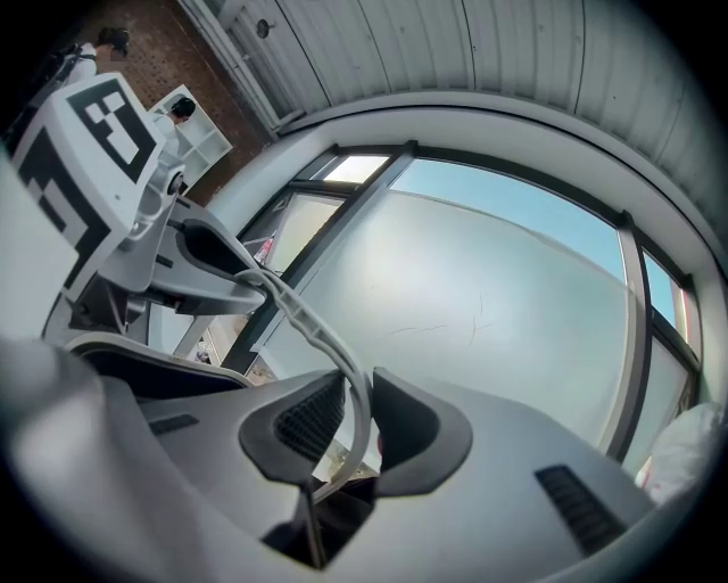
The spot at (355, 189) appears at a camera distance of 102.4 cm.
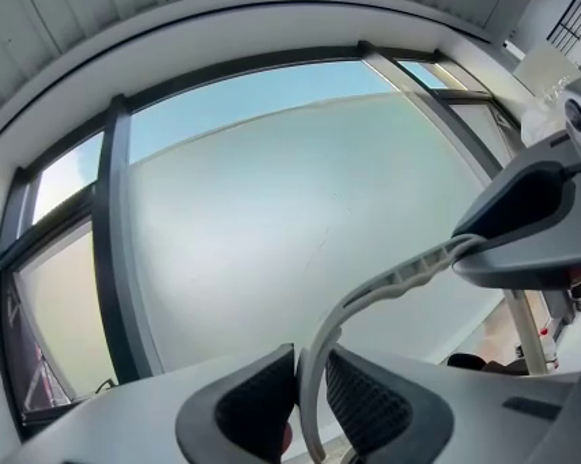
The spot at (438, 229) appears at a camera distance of 71.2 cm.
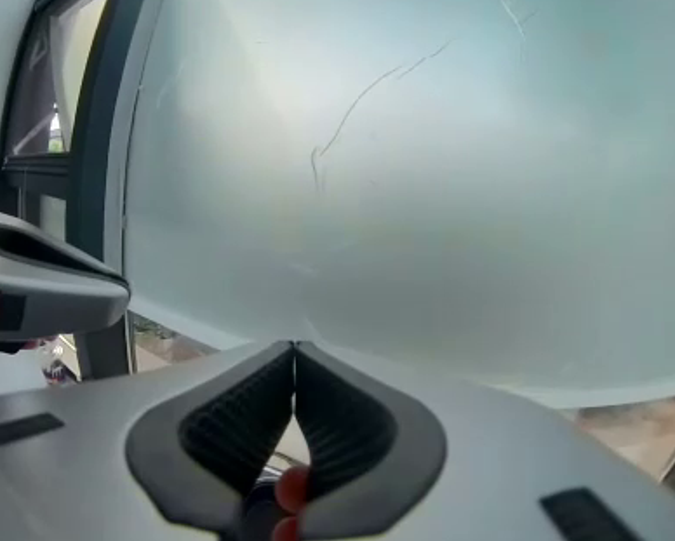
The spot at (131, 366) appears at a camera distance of 61.3 cm.
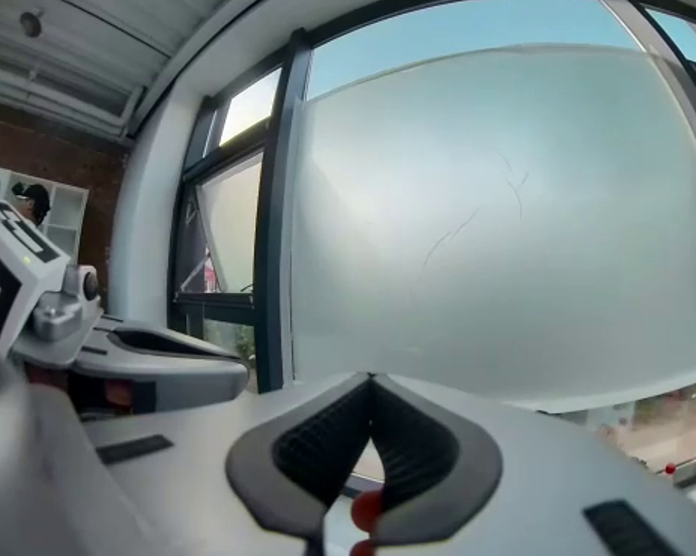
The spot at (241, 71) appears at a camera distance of 119.6 cm.
